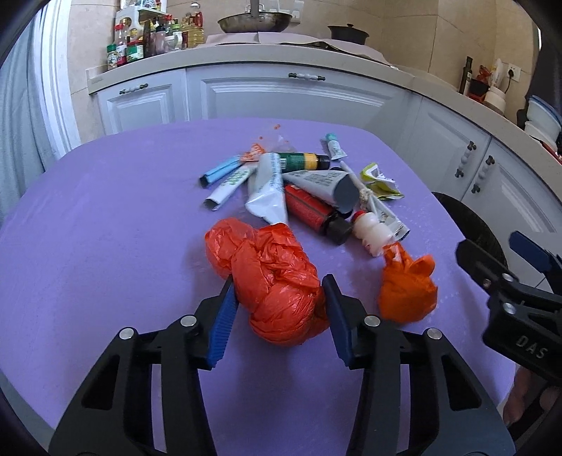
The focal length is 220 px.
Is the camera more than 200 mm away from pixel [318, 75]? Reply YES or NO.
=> YES
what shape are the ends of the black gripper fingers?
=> narrow and tapering to blunt tips
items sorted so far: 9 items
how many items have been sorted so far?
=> 9 items have been sorted so far.
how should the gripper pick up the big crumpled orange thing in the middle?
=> close gently around its sides
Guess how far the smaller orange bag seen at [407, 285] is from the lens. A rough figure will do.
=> 113 mm
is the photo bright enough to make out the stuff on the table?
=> yes, it's well lit and the items on the table are easy to see.
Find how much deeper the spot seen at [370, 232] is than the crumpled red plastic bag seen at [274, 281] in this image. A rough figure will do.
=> 60 mm
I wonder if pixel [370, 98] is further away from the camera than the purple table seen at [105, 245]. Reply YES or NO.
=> YES
